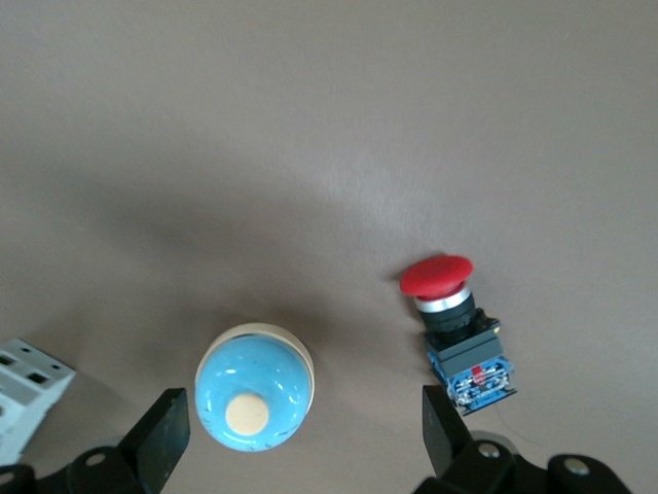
For the TCP to reach the red push button, what translation is needed in the TCP frame? Use inches. Number only. Positive means right and up and forward.
+2.8, +0.6, +1.4
How far sideways must you move the gripper to be aligned with the bell? Use inches. Number only. Count right as positive.
-1.0
